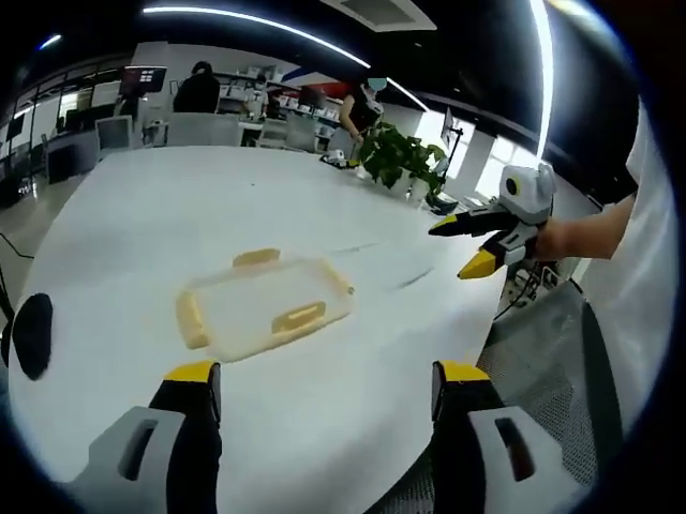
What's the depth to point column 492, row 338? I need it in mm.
Roughly 323 mm
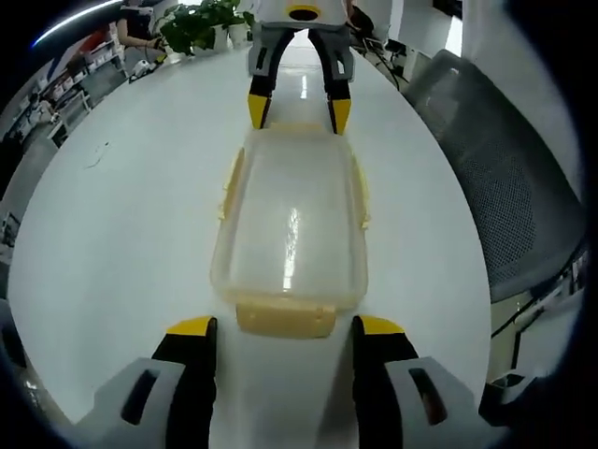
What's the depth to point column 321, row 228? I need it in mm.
Roughly 155 mm
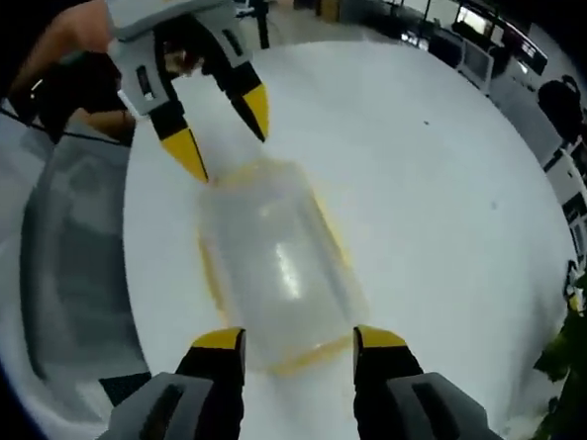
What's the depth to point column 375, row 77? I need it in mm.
Roughly 406 mm
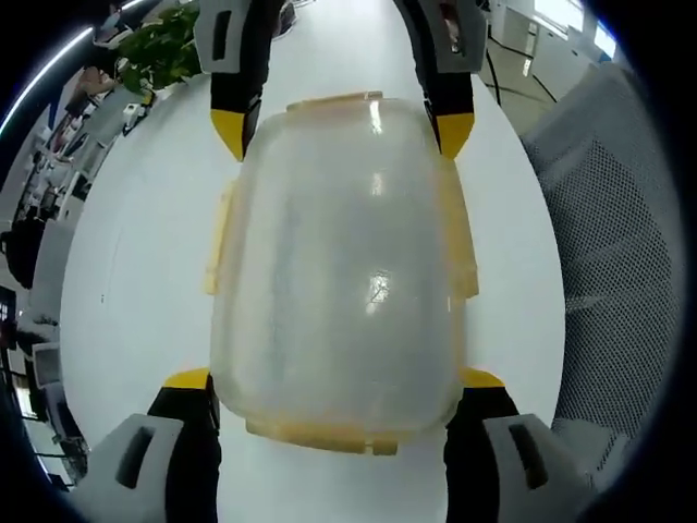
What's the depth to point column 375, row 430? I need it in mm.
Roughly 71 mm
